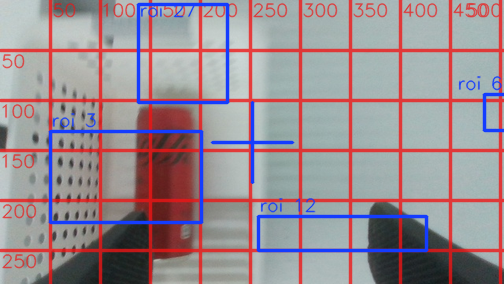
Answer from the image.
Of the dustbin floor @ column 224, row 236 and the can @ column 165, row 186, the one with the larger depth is the dustbin floor.
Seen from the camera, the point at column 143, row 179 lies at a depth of 304 mm.
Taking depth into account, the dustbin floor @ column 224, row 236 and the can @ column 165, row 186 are 95 mm apart.
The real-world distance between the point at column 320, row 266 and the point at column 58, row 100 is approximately 288 mm.
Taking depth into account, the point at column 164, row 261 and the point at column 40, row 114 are 179 mm apart.
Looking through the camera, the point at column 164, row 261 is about 354 mm away.
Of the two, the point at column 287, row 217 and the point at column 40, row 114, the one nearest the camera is the point at column 40, row 114.
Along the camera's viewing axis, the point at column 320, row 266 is 367 mm out.
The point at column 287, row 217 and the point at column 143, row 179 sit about 156 mm from each other.
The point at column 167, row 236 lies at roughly 292 mm from the camera.
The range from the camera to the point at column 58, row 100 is 287 mm.
